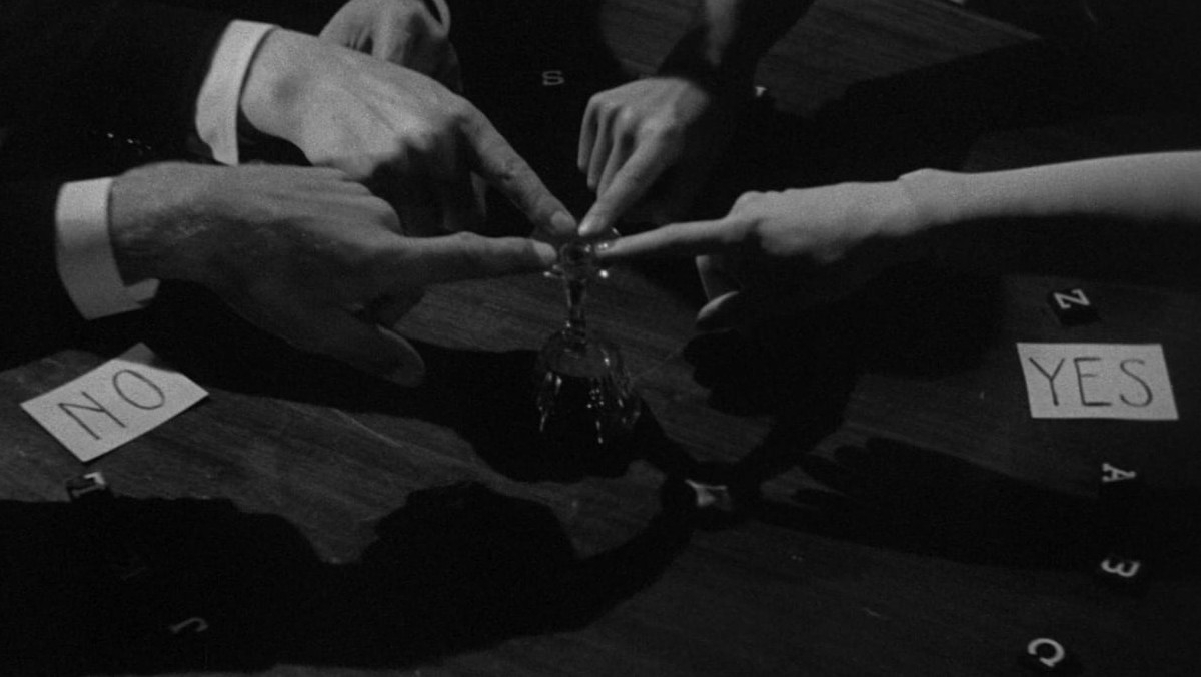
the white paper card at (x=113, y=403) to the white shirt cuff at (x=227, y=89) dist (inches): 6.8
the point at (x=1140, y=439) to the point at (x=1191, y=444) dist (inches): 0.9
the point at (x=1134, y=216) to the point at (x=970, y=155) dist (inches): 5.7
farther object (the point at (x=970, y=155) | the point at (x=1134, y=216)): point at (x=970, y=155)
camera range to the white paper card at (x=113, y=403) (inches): 30.5
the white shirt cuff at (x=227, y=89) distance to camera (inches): 33.4
